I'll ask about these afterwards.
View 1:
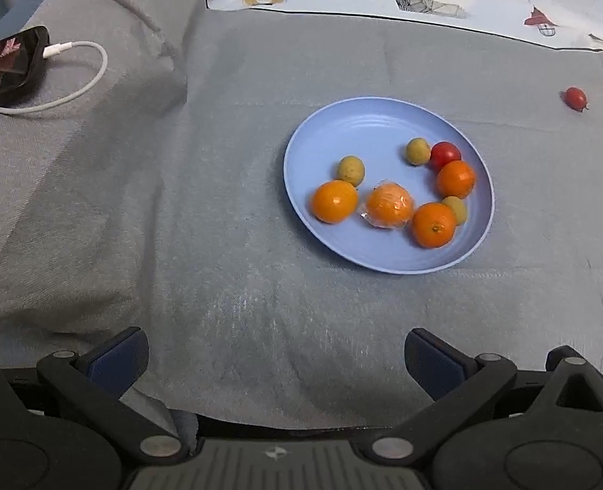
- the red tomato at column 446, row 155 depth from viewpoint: 35.0 centimetres
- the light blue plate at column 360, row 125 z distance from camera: 38.5 centimetres
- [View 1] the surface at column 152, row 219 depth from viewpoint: 31.9 centimetres
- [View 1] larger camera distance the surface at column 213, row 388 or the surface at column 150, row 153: The surface at column 150, row 153
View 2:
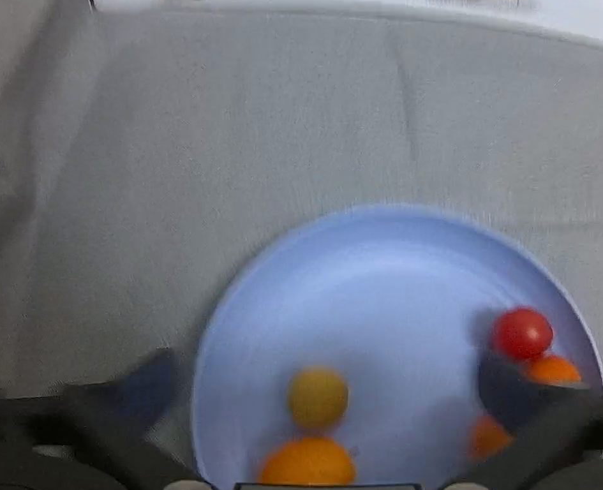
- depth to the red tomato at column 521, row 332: 20.5 centimetres
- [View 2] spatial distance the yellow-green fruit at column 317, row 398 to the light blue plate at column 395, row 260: 8.3 centimetres
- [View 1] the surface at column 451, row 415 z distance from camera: 7.0 centimetres
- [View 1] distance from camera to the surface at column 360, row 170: 34.4 centimetres
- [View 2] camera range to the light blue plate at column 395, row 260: 23.8 centimetres
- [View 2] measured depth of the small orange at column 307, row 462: 17.3 centimetres
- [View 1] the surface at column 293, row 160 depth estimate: 35.1 centimetres
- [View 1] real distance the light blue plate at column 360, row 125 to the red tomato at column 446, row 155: 9.2 centimetres
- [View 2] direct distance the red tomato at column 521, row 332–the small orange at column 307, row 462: 11.5 centimetres
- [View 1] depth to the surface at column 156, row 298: 30.2 centimetres
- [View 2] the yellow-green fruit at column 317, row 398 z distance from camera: 19.4 centimetres
